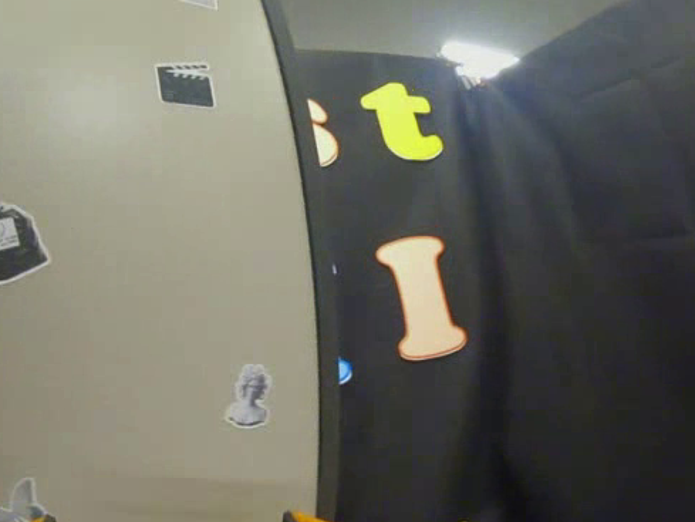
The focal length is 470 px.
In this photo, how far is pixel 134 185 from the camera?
9.76 inches

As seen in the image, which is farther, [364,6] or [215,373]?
[364,6]

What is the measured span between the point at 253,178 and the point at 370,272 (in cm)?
69.5

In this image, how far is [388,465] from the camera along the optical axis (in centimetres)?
88.4

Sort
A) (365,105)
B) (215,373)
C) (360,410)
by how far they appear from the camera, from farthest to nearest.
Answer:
(365,105) > (360,410) > (215,373)

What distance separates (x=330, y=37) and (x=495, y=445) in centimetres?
132.0

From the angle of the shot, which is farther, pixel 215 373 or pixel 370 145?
pixel 370 145

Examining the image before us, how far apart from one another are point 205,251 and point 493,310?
919mm

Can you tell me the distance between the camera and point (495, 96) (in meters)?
1.23

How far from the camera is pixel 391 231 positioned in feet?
3.49

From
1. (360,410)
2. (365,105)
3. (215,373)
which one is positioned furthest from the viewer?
(365,105)

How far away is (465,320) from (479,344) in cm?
7.2

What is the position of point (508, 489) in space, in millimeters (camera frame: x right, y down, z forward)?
(454, 580, 952)

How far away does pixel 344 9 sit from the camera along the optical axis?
52.54 inches

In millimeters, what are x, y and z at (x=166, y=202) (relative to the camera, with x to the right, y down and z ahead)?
(-109, -43, 265)

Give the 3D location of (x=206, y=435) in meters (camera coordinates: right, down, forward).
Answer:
(-0.086, 0.129, 0.266)

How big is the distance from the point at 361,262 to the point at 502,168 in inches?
20.50

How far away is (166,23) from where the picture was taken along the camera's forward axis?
11.32 inches

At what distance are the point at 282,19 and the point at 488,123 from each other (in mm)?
977

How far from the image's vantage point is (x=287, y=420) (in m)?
0.33

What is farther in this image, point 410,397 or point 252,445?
point 410,397

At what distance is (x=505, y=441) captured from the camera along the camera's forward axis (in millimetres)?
989

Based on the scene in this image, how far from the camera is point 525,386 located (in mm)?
994
